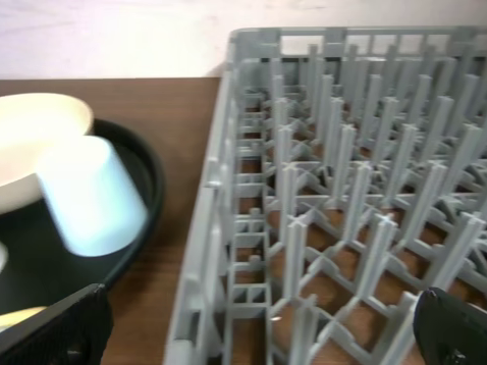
**Question:** Which side of the round white plastic cup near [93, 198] do I nudge, right or left, so it ends up closer to the middle of the image?
1. left
2. right
**Answer:** 1.

**Question:** If the round tray near [45, 273] were dragged vertically to the bottom of the photo, would the bottom-right quarter contain it?
1. no
2. yes
**Answer:** 1.

